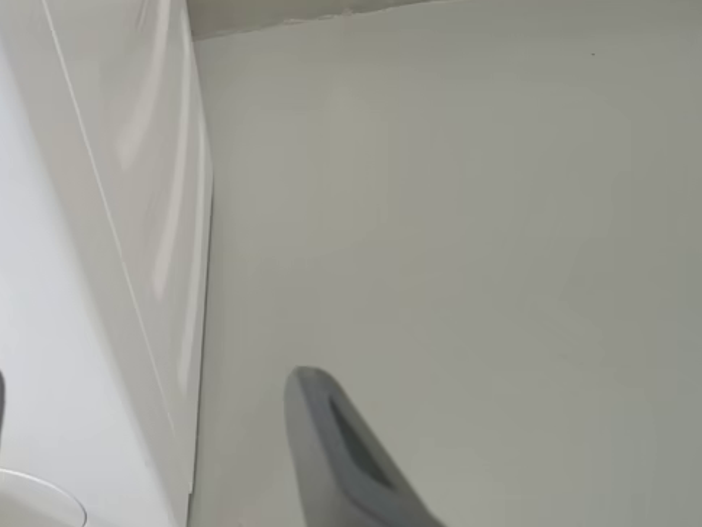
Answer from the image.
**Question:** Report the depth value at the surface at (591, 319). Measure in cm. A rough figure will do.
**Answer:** about 60 centimeters

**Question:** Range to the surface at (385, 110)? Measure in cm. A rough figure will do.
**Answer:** about 80 centimeters

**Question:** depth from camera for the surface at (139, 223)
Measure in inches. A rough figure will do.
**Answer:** about 13 inches

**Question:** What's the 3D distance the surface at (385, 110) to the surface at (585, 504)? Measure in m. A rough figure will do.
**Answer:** about 0.45 meters

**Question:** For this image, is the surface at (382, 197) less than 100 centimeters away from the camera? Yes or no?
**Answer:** yes

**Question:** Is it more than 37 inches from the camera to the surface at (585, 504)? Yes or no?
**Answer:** no

